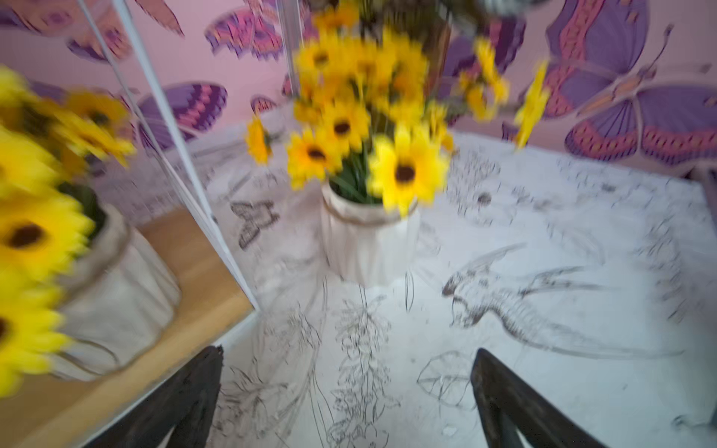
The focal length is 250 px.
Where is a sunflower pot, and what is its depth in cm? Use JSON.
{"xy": [369, 240], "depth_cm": 19.4}
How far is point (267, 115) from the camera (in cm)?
57.0
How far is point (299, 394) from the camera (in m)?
0.172
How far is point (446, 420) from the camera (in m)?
0.158
